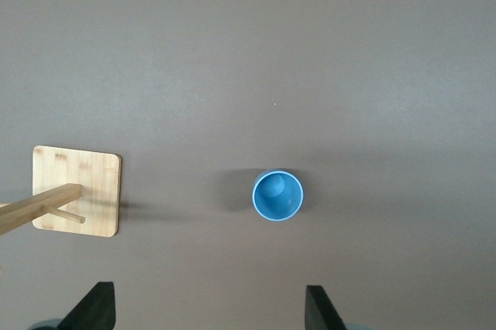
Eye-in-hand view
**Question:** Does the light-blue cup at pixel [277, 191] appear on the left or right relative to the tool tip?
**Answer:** Right.

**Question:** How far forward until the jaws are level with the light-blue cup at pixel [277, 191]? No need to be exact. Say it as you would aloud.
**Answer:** Four hundred thirty-three millimetres.

